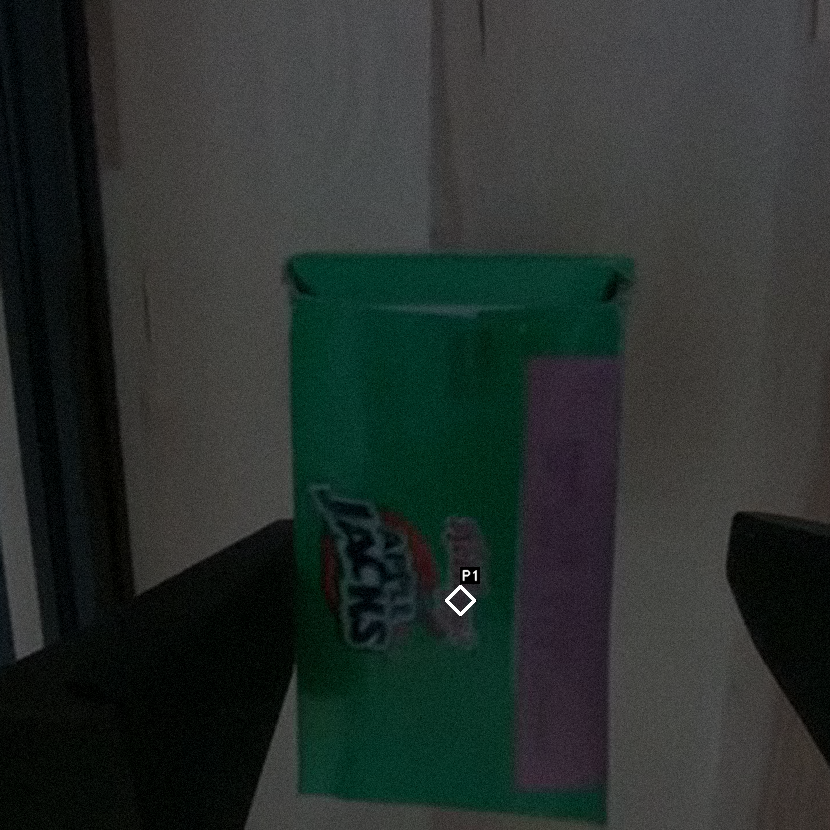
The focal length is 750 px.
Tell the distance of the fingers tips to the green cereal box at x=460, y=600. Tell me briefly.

Something like 2.6 centimetres.

